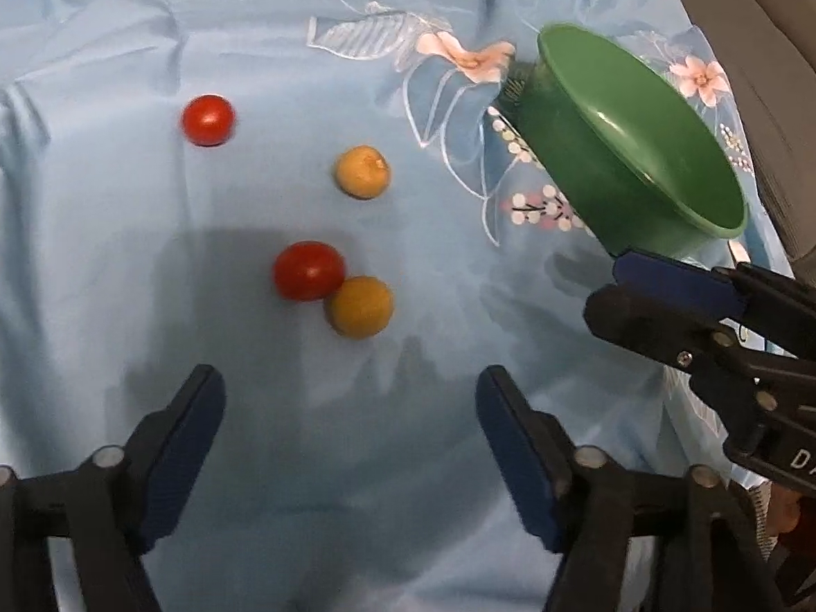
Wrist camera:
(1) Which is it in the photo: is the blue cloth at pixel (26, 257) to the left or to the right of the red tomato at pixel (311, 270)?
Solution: left
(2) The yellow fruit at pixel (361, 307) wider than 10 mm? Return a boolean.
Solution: true
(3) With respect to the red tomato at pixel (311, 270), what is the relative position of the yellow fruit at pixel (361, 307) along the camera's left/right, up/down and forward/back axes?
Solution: right: 20 mm, then down: 14 mm, then back: 2 mm
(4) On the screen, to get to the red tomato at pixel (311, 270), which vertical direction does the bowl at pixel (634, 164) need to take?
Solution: down
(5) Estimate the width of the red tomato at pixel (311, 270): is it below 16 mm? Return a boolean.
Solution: false
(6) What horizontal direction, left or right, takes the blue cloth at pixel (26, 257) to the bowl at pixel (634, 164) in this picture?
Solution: right
